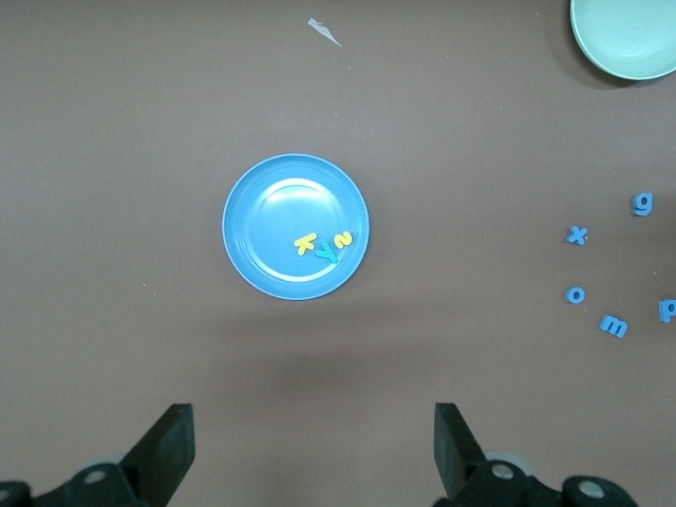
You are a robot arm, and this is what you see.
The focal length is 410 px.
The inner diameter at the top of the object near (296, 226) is 0.187 metres.
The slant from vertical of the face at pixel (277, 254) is 88°.
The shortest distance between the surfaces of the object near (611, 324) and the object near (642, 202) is 0.152 metres.
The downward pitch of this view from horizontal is 84°.
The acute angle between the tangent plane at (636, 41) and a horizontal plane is 1°.
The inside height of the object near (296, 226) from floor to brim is 0.018 metres.
